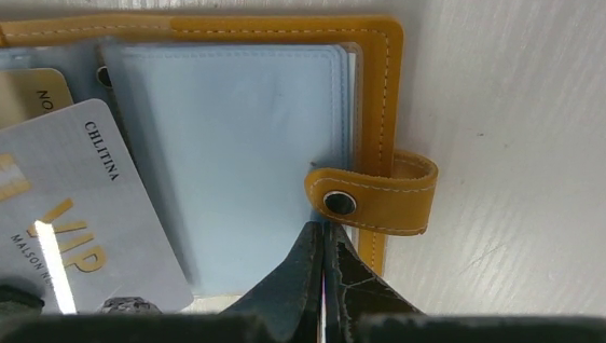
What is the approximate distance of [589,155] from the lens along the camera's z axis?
0.14 meters

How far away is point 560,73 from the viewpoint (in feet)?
0.40

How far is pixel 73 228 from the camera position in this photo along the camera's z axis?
5.12 inches

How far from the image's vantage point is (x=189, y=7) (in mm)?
120

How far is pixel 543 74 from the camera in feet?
0.41

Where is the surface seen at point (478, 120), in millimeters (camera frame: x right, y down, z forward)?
(51, -15, 133)

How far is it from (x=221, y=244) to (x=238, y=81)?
6.1 centimetres

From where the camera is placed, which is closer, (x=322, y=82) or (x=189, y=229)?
(x=322, y=82)

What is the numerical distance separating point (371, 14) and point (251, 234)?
79 mm

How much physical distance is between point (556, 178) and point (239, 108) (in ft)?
0.33

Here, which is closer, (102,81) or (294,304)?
(294,304)

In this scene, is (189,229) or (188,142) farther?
(189,229)

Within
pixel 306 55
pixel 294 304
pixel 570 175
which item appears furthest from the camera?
pixel 570 175

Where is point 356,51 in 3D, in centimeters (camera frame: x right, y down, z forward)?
(1.4, -3.0, 11.7)

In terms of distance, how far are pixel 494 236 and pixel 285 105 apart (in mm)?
89

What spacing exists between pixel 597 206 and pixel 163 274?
0.476 feet

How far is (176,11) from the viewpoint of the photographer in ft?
0.40

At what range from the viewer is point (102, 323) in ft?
0.11

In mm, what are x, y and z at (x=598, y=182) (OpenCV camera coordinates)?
(94, 4, 143)

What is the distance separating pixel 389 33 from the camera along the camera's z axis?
11.6 cm

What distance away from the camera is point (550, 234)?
157 mm

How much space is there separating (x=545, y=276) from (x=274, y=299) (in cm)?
12.9

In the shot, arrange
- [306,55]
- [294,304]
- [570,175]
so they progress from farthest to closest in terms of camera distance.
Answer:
[570,175]
[306,55]
[294,304]
